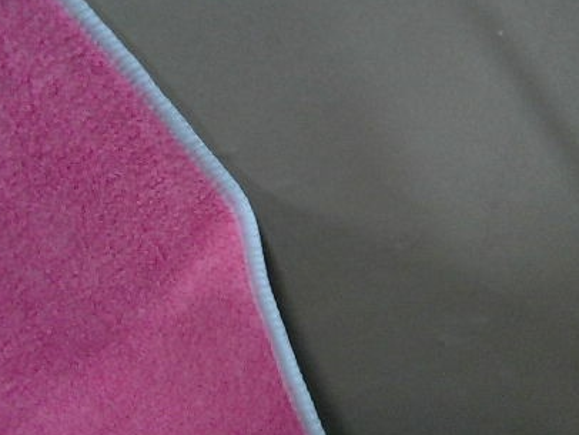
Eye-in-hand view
Input: Could you figure out which of the spot at pixel column 198, row 415 and the spot at pixel column 388, row 6 is farther away?
1: the spot at pixel column 198, row 415 2: the spot at pixel column 388, row 6
Output: 1
Input: The spot at pixel column 218, row 285 — depth?
1: 5 inches 2: 9 inches 3: 3 inches
Output: 2
Input: distance from camera to the spot at pixel column 204, row 362?
1: 9 inches 2: 5 inches
Output: 1
Input: Guess how far the spot at pixel column 442, row 140 is from the lens.
1: 17 inches 2: 35 inches 3: 8 inches 4: 72 inches
Output: 3
Input: Using depth, how far is the spot at pixel column 204, row 362 from the spot at pixel column 518, row 113?
1: 8 inches 2: 5 inches
Output: 2
Input: How far is it from the spot at pixel column 442, row 140 over to the spot at pixel column 218, row 285?
1: 3 inches 2: 7 inches
Output: 1
Input: How far does the camera sit from the spot at pixel column 518, row 113?
1: 14 inches 2: 24 inches 3: 8 inches 4: 41 inches
Output: 3
